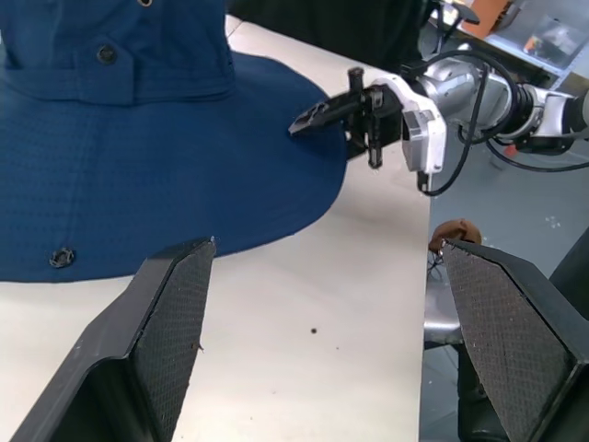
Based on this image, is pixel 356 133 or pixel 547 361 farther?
pixel 356 133

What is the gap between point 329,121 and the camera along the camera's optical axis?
352 millimetres

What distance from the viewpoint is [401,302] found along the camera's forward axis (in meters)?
0.38

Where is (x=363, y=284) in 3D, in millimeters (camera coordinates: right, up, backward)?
(73, -66, -383)

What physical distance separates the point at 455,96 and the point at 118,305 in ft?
1.23

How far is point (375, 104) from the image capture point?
32.4cm

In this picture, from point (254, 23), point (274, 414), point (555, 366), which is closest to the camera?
point (555, 366)

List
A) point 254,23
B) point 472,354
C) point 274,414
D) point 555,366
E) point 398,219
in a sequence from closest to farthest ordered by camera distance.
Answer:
point 555,366, point 472,354, point 274,414, point 398,219, point 254,23

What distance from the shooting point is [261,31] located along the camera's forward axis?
0.72 metres

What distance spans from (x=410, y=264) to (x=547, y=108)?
0.24 meters

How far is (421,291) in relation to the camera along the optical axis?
39.4 cm

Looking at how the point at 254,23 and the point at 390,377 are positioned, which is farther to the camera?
the point at 254,23

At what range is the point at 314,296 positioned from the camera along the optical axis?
362 mm

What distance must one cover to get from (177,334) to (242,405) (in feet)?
0.81

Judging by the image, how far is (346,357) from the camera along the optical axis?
332mm

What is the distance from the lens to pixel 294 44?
719 millimetres

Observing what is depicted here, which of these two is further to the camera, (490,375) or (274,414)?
(274,414)

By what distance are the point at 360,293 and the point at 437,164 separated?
0.506 ft

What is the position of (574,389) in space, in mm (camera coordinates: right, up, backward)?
(58, -35, -74)

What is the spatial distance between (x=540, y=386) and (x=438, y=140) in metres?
0.25

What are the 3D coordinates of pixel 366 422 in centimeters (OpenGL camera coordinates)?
(6.0, -16.7, -30.0)

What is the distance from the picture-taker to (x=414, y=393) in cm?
32.4

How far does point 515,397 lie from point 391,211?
15.52 inches
